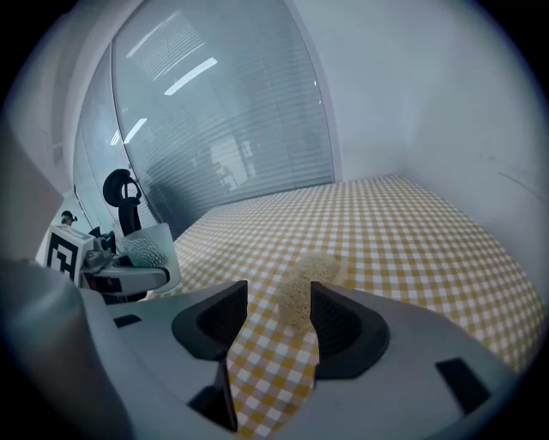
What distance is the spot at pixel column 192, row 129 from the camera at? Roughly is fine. 0.42 meters
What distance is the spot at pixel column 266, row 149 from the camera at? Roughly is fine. 0.44 meters
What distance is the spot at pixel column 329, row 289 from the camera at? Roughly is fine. 0.08 meters
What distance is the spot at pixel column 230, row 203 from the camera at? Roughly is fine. 0.59 meters
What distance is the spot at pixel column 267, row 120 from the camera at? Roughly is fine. 0.39 meters
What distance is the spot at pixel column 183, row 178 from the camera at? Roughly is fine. 0.55 meters
